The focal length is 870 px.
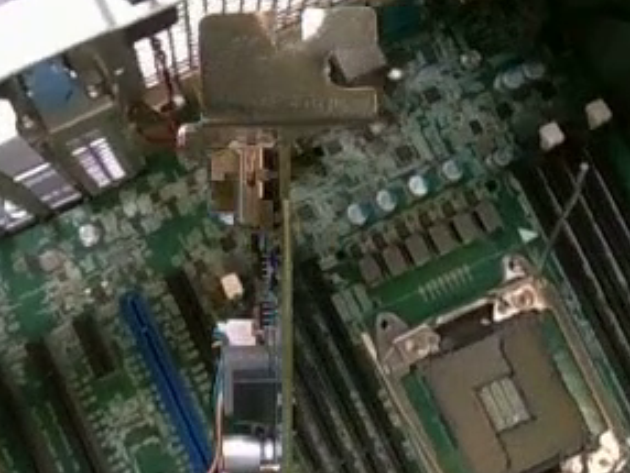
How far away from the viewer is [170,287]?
1.103 feet

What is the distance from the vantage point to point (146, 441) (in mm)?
335

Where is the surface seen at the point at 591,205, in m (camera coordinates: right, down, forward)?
(0.107, -0.012, 0.364)

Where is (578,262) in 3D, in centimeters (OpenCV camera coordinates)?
(10.2, 1.1, 36.2)

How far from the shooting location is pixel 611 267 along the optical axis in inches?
14.26

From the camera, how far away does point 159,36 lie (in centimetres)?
23.6

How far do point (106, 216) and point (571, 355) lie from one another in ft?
0.629

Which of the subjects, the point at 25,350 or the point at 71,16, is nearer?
the point at 71,16

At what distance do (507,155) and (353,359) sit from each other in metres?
0.101

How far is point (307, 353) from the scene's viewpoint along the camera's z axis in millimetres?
346

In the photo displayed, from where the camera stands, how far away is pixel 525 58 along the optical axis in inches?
14.58

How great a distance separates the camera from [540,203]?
1.192ft

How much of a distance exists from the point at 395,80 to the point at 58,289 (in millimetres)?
160

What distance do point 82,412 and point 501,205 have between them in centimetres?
18.6

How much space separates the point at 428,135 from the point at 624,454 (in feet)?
0.476

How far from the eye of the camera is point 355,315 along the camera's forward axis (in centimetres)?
35.1

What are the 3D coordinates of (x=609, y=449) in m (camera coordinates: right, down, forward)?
(0.112, 0.083, 0.354)

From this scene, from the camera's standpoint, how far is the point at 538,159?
36.3 centimetres

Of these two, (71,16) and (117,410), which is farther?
(117,410)
